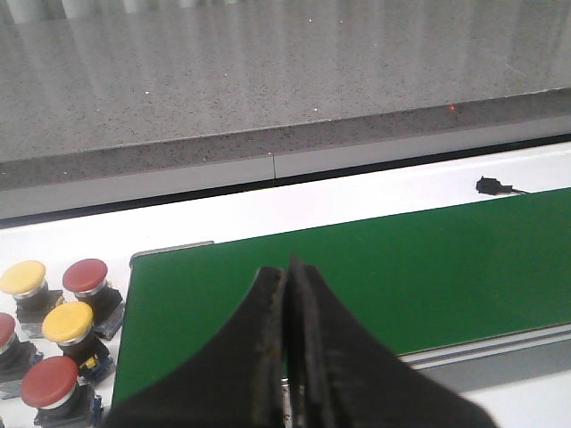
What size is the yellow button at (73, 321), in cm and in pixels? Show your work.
Physical size ≈ 3.8 cm
Opposite edges: (44, 321), (92, 321)
Size in the image = 92 - 44 = 48 px
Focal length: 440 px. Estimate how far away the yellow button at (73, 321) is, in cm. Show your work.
Distance from the camera = focal length * physical size / size in the image = 440 * 3.8 / 48 = 34.8 cm
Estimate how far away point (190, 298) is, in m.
0.374
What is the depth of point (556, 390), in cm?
35.9
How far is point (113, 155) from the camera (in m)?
0.533
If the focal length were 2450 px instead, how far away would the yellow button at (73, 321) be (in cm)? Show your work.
Distance from the camera = focal length * physical size / size in the image = 2450 * 3.8 / 48 = 194.0 cm
